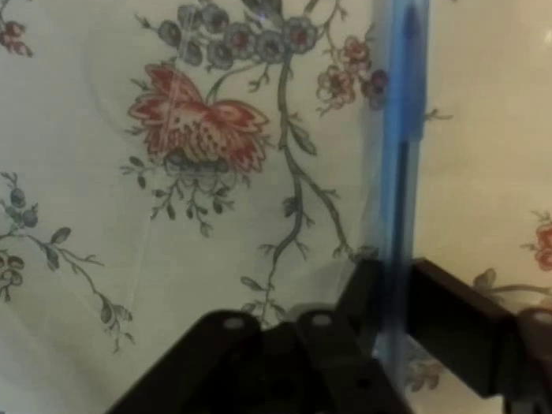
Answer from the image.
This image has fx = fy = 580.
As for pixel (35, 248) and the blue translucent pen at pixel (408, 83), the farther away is pixel (35, 248).
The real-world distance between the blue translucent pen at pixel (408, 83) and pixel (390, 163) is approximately 2 centimeters.
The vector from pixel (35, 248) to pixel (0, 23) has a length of 6 centimeters.
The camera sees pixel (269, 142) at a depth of 16 centimeters.
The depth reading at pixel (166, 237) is 17 centimeters.
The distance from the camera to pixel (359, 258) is 17 centimeters.
